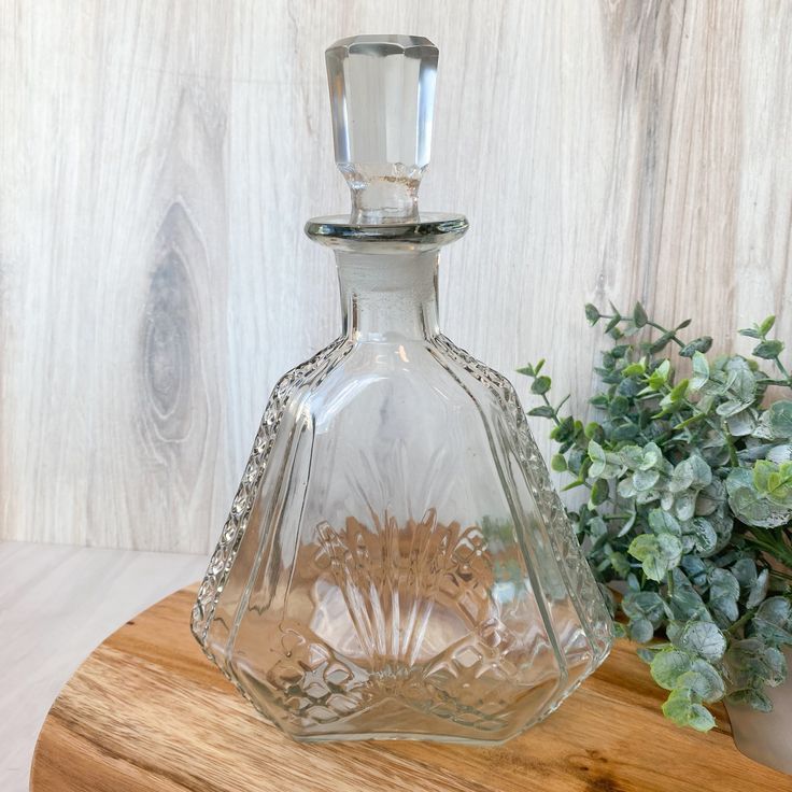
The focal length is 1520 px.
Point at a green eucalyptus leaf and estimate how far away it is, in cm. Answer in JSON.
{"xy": [703, 639], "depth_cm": 58.7}
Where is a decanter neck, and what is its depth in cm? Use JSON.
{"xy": [389, 295], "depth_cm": 55.7}
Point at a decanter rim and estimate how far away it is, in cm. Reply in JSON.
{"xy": [389, 231], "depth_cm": 52.6}
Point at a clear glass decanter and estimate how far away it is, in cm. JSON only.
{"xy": [396, 482], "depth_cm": 56.8}
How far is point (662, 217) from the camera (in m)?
0.677
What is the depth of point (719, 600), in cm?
61.7
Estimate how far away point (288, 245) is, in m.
0.732
